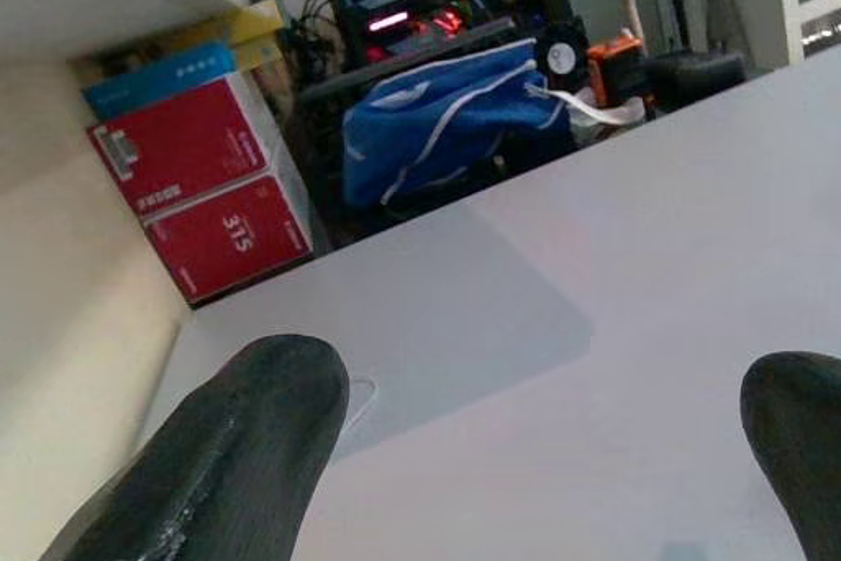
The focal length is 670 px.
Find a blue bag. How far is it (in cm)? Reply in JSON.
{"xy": [440, 117], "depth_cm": 79.0}
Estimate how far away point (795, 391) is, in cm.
8.8
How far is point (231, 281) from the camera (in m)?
0.758
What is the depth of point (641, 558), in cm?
25.7
